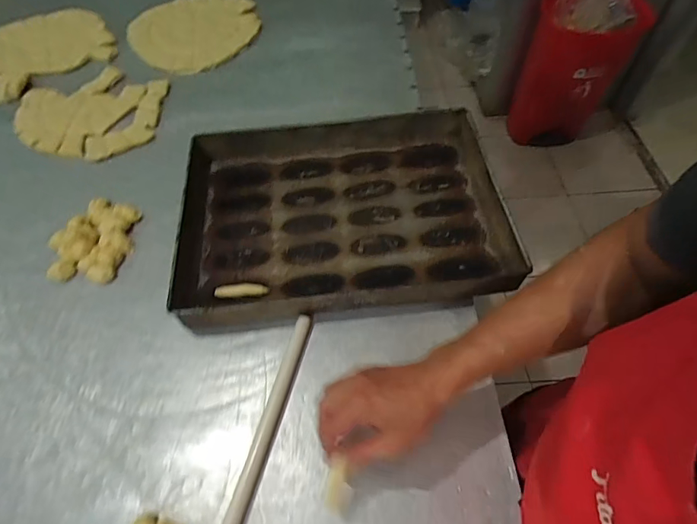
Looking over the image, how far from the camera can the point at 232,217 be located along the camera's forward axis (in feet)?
2.43

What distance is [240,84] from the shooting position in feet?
3.01

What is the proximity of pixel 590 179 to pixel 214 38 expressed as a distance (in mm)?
1703

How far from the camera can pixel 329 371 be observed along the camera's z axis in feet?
1.98

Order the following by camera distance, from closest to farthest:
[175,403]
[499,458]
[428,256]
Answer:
[499,458]
[175,403]
[428,256]

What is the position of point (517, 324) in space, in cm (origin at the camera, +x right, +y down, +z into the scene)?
(16.8, 6.3, 42.8)

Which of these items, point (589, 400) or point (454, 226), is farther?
point (454, 226)

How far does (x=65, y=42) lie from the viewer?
3.437 ft

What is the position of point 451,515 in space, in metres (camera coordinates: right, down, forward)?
(0.118, 0.290, 0.492)

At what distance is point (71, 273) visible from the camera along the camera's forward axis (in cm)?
67.7

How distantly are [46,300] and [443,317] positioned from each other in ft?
1.98

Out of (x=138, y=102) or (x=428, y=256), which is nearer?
(x=428, y=256)

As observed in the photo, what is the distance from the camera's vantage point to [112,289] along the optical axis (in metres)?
0.67

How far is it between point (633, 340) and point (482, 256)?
41.2 centimetres

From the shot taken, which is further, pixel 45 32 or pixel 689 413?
pixel 45 32

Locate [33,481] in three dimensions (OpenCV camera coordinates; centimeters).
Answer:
(-38.7, 26.9, 52.7)

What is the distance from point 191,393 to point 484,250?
48.3 centimetres

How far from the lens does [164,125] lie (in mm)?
866

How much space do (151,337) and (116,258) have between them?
15.3 centimetres

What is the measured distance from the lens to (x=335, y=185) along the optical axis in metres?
0.78

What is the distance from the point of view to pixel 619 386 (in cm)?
27.8

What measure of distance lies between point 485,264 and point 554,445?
0.34m

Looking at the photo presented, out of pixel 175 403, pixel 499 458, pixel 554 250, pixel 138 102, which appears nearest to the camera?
pixel 499 458
